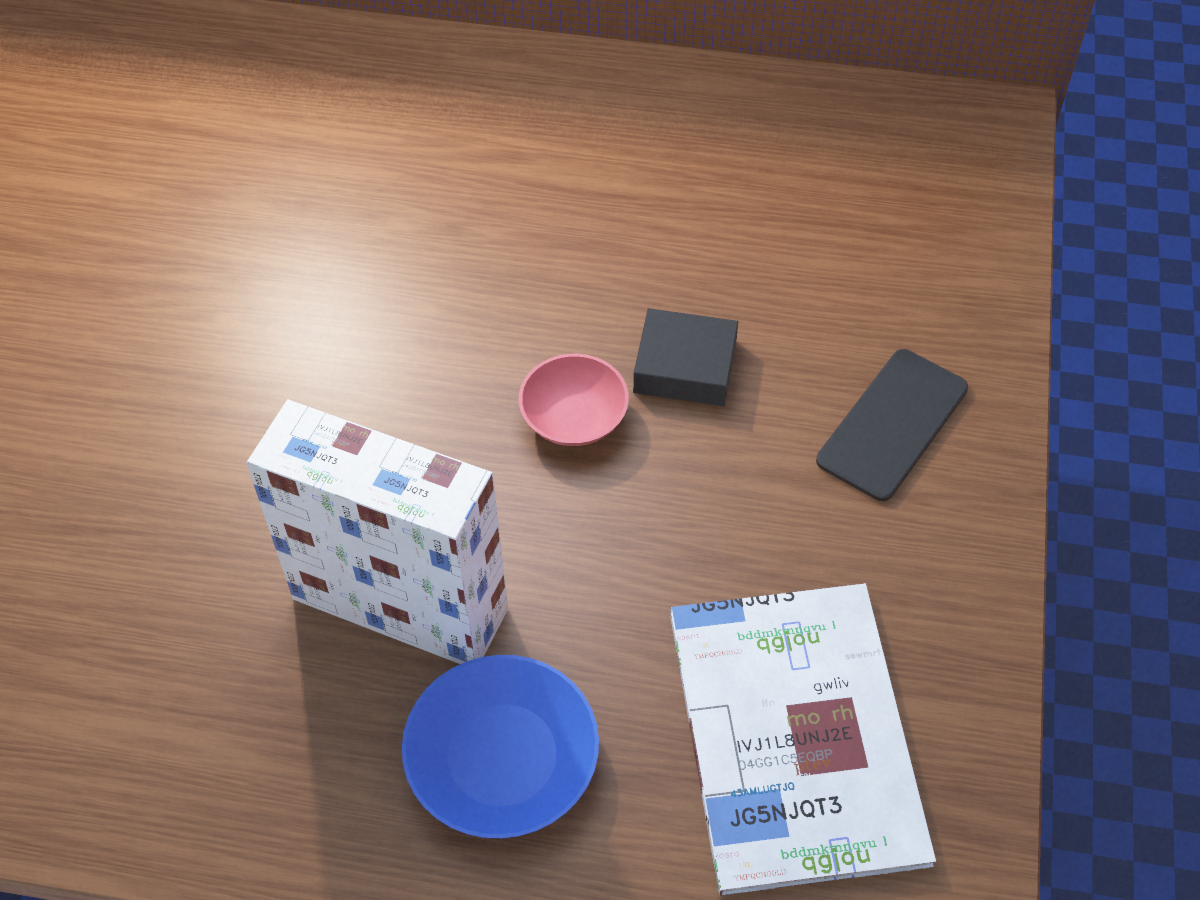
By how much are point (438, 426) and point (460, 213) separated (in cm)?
24.3

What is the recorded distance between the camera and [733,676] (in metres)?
1.26

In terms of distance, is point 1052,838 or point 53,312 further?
point 1052,838

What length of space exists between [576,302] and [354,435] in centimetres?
37.7

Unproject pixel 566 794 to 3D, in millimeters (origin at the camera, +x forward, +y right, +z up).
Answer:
(1198, -25, -252)

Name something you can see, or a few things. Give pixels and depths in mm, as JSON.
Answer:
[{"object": "bowl", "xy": [573, 399], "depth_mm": 1412}, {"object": "book", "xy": [798, 740], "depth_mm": 1226}]

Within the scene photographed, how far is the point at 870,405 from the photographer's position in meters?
1.40

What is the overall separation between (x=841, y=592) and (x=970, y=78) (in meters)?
0.61

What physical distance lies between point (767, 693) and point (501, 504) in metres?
0.28

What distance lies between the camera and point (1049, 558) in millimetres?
2117

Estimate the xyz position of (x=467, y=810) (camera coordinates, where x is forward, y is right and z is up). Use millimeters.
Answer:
(1199, -97, -264)

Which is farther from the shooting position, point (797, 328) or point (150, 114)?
point (150, 114)

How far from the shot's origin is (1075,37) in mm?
1567

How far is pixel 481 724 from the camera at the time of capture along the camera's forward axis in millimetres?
1244

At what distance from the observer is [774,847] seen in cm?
118.0

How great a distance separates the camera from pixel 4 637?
4.243 feet

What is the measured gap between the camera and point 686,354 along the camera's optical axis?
1.41 m
